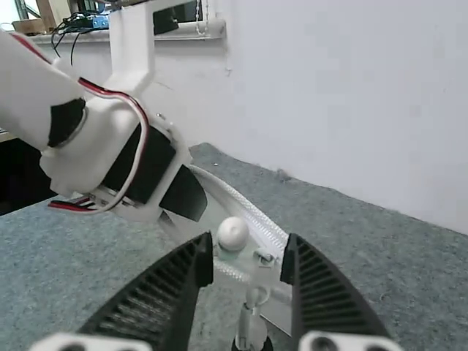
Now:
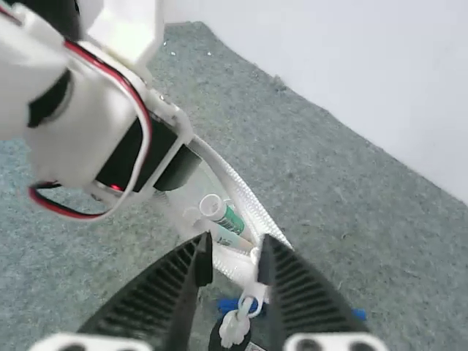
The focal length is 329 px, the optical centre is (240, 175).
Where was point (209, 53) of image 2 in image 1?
[216, 164]
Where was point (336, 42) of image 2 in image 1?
[324, 132]
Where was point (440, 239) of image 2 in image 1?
out of view
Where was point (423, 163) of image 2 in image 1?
[444, 218]
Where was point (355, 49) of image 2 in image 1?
[342, 132]
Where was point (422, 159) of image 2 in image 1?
[441, 214]
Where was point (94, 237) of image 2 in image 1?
hidden
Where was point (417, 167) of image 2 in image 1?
[441, 224]
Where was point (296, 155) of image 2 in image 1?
[312, 229]
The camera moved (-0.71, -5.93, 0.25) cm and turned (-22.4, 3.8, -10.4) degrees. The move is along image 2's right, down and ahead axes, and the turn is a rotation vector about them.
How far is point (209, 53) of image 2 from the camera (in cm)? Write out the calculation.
In image 1: (216, 164)
Lens distortion: small
Without the rotation = (216, 164) rotated by (22.4, -3.8, 10.4) degrees = (206, 19)
Shift in y = 19 - 53 = -34 px
Pixels from centre = 19 - 175 = -156 px
Depth = (focal length × move down - pixels from centre × move ahead) / shift = (329 × (-5.93) - (-156) × 0.25) / (-34) = (-1950.97 - (-39)) / (-34) = -1911.97 / (-34) = 56.2 cm
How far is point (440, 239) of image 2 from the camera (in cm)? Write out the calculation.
In image 1: out of view, so can't triangulate
Depth by eye ≈ 38.0 cm
